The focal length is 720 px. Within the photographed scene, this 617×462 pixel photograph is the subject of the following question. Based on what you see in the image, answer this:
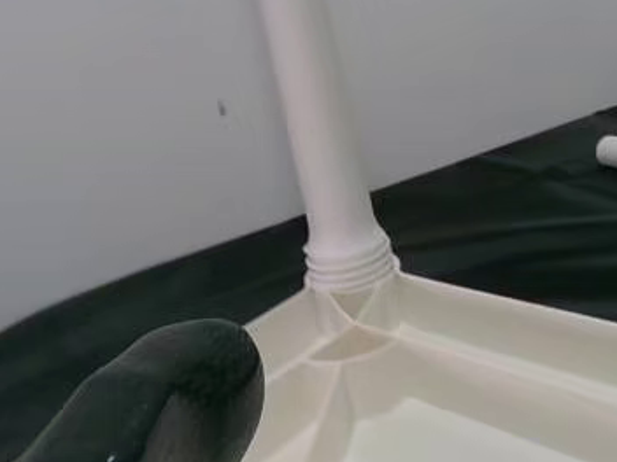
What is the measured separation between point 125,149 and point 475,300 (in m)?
0.274

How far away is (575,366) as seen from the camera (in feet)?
1.105

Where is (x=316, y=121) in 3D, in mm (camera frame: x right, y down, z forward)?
(5, -57, 381)

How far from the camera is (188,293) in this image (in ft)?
1.707

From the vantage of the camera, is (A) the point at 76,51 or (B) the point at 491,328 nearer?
(B) the point at 491,328

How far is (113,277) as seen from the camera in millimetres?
536

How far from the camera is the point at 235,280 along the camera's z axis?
1.710 feet

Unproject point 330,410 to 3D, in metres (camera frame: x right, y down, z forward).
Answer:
(0.011, 0.085, 0.336)

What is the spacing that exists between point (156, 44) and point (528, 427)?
356 millimetres

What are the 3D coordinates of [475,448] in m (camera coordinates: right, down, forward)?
(0.075, 0.099, 0.313)

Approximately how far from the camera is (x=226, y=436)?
9.1cm

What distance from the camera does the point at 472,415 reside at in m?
0.331

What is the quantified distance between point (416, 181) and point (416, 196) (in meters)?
0.026

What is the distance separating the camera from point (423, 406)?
0.343 metres

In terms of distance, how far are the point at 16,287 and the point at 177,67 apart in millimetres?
186

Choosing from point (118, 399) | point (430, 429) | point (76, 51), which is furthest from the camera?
point (76, 51)

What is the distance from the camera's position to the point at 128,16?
0.501m

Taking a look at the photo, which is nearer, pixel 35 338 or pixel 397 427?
pixel 397 427

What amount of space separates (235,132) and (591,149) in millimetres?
337

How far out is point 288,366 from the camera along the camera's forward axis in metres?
0.370

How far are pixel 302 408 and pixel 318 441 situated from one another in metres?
0.028

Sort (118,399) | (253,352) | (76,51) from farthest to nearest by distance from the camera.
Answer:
(76,51), (253,352), (118,399)

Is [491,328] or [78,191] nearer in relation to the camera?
[491,328]
